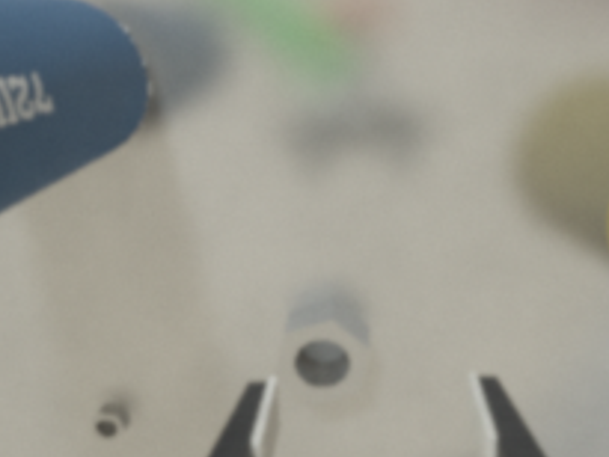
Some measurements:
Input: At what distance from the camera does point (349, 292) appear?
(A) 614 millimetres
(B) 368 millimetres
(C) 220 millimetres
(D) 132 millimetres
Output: C
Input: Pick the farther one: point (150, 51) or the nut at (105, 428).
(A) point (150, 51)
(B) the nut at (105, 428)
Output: B
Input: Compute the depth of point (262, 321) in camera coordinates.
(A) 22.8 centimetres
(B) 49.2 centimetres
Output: A
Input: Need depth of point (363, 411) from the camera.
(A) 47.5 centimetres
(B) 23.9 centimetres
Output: B
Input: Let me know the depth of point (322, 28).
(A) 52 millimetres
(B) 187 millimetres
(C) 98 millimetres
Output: B
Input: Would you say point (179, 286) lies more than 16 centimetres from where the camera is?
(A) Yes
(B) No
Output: A
